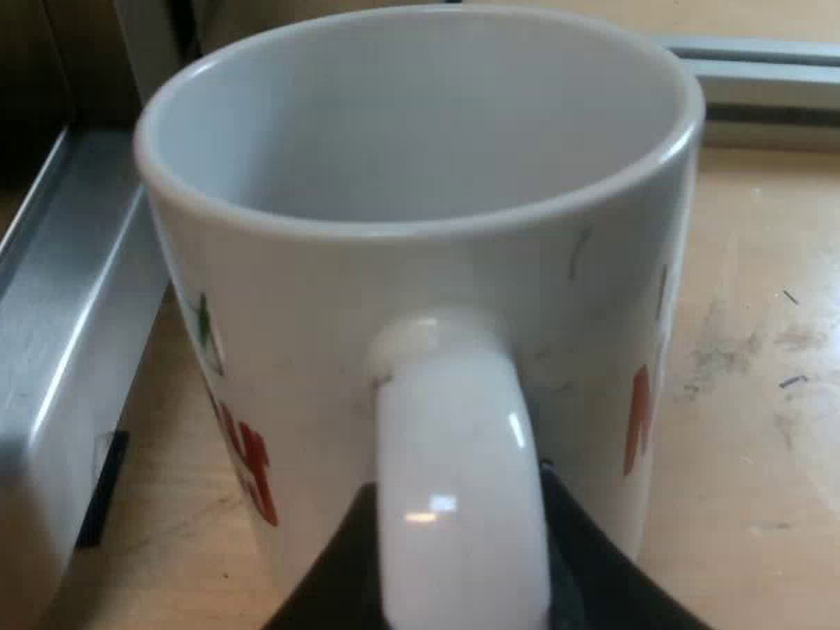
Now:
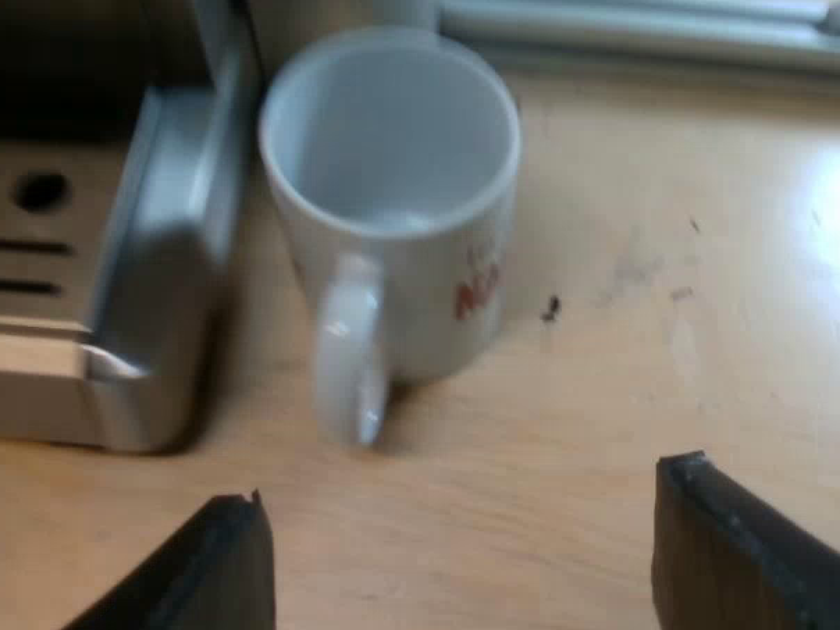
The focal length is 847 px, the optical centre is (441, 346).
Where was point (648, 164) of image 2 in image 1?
[717, 228]
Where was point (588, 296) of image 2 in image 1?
[666, 388]
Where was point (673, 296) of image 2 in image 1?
[784, 387]
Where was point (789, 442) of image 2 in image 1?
out of view
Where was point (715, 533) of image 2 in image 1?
on the gripper
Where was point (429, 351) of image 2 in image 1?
hidden
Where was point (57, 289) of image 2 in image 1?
out of view
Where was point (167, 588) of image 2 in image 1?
on the gripper
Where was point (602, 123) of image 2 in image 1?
hidden
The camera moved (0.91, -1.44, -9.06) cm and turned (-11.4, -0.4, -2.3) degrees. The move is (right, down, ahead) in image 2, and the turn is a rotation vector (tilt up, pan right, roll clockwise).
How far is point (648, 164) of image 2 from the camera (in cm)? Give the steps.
Match in image 1: (717, 228)
Lens distortion: small
With the camera's turn undone = (717, 228) rotated by (11.4, 0.4, 2.3) degrees = (745, 61)
Shift in y = 61 - 164 = -103 px
Pixels from centre = 61 - 346 = -285 px
Depth = (focal length * move down - pixels from centre * move ahead) / shift = (847 * (-1.44) - (-285) * (-9.06)) / (-103) = (-1219.68 - 2582.1) / (-103) = -3801.78 / (-103) = 36.9 cm
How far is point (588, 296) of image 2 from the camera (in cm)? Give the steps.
Match in image 1: (666, 388)
Lens distortion: small
With the camera's turn undone = (666, 388) rotated by (11.4, 0.4, 2.3) degrees = (676, 228)
Shift in x = 676 - 588 = 88 px
Pixels from centre = 676 - 441 = 235 px
Depth = (focal length * move right - pixels from centre * move ahead) / shift = (847 * 0.91 - 235 * (-9.06)) / 88 = (770.77 - (-2129.1)) / 88 = 2899.87 / 88 = 33.0 cm
